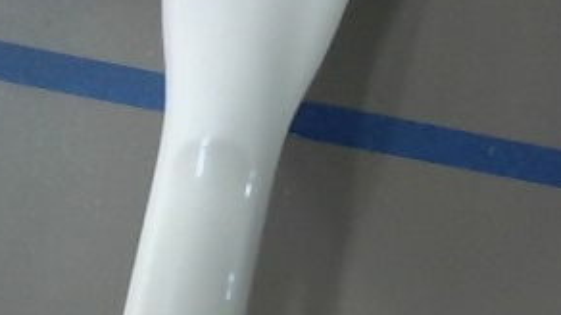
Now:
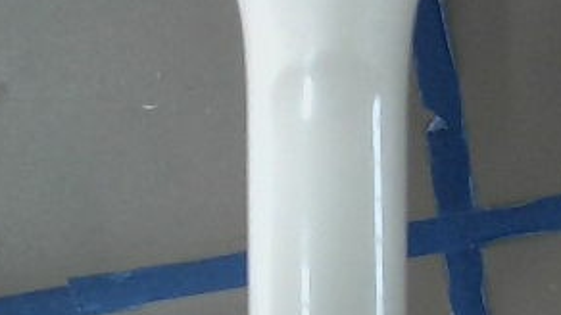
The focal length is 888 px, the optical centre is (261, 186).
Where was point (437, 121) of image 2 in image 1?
out of view
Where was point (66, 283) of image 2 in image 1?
out of view
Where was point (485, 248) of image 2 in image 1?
hidden
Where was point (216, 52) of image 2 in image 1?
out of view
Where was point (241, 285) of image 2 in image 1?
out of view
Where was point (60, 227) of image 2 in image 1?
out of view
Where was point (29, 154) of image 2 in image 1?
out of view
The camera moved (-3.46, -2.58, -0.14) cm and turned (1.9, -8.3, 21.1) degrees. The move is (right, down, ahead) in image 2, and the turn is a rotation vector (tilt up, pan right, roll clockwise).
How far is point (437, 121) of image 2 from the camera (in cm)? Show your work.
Match in image 1: out of view, so can't triangulate
Depth ≈ 21.8 cm
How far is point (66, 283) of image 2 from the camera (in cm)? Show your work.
Match in image 1: out of view, so can't triangulate
Depth ≈ 23.2 cm
